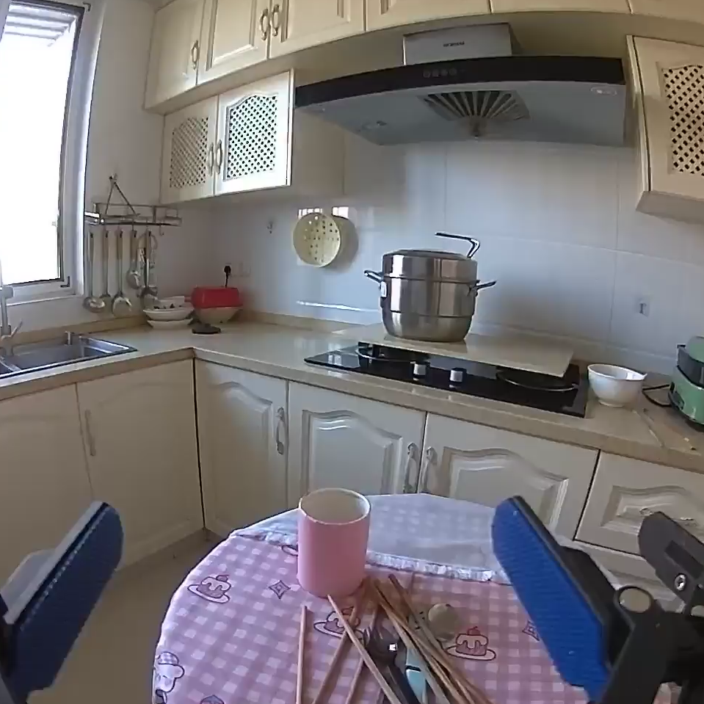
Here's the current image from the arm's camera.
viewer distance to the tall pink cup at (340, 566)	48 centimetres
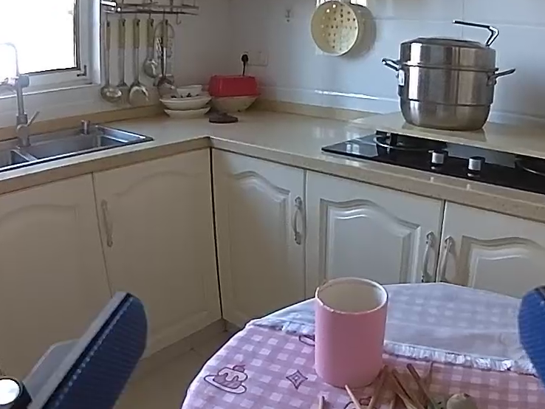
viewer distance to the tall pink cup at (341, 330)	47 centimetres
